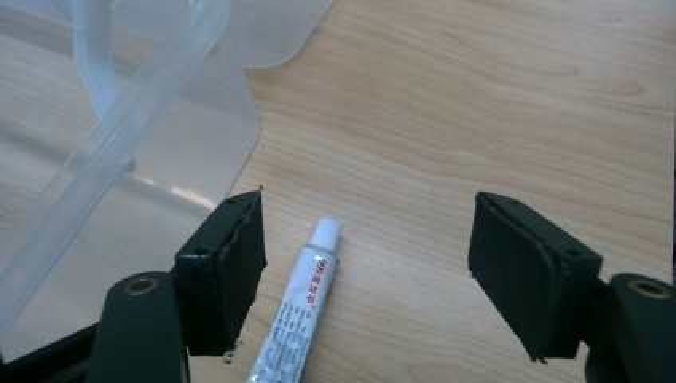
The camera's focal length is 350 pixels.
Prompt: In terms of distance from the camera, does the spot at (228, 291) exceed the spot at (326, 233)?
Response: No.

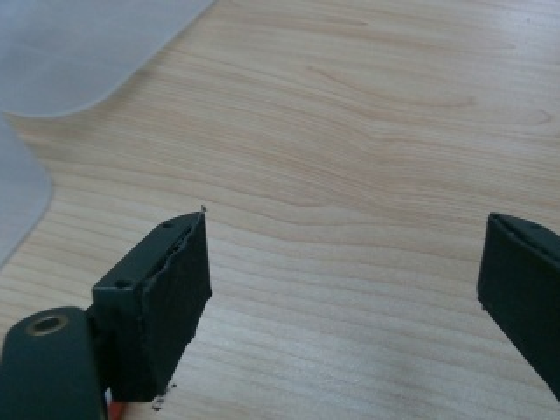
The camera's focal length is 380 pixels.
Prompt: In terms of distance from the camera, does the spot at (137, 74) exceed the spot at (492, 126)?
Response: Yes.

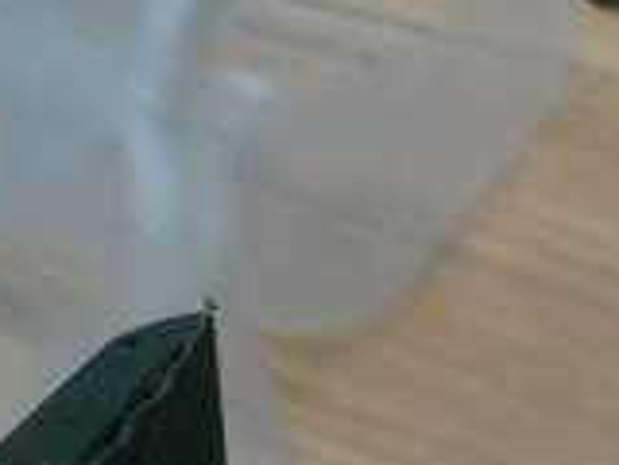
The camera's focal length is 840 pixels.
Prompt: In terms of distance from the camera, does the spot at (373, 269) exceed the spot at (13, 215)?
Response: No.

